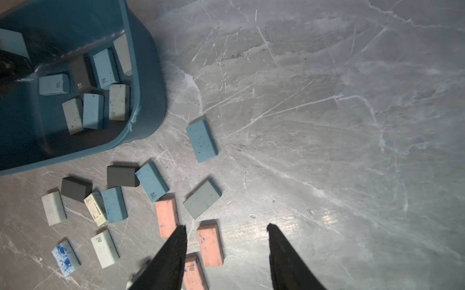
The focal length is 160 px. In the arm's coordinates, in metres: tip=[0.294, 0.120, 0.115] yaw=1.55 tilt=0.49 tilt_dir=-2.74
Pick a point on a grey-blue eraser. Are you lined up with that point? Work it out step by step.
Grey-blue eraser: pixel (204, 147)
Going straight down, the gripper lands at: (247, 185)
Offset right in the picture ~ -0.051 m
Offset up in the picture ~ 0.043 m
Picture right, in the arm's axes = (cos(yaw), sin(yaw)) = (cos(1.55), sin(1.55)) = (0.021, 1.000)
Picture up, in the arm's axes = (-sin(yaw), cos(yaw)) = (-1.000, 0.021)
Move = offset right * picture right + offset up * picture up = -0.051 * (0.021, 1.000) + 0.043 * (-1.000, 0.021) = (-0.044, -0.050) m
New position = tip + move = (0.294, 0.120) + (-0.044, -0.050) = (0.250, 0.070) m
Length of the move = sqrt((-0.044)**2 + (-0.050)**2) = 0.067 m
Lined up (within 0.02 m)? 0.067 >= 0.02, so no
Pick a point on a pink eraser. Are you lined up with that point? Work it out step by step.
Pink eraser: pixel (207, 232)
Going straight down, the gripper lands at: (247, 185)
Offset right in the picture ~ -0.047 m
Offset up in the picture ~ -0.054 m
Picture right, in the arm's axes = (cos(yaw), sin(yaw)) = (cos(1.55), sin(1.55)) = (0.021, 1.000)
Picture up, in the arm's axes = (-sin(yaw), cos(yaw)) = (-1.000, 0.021)
Move = offset right * picture right + offset up * picture up = -0.047 * (0.021, 1.000) + (-0.054) * (-1.000, 0.021) = (0.053, -0.048) m
New position = tip + move = (0.294, 0.120) + (0.053, -0.048) = (0.347, 0.072) m
Length of the move = sqrt(0.053**2 + (-0.048)**2) = 0.072 m
Lined up (within 0.02 m)? 0.072 >= 0.02, so no
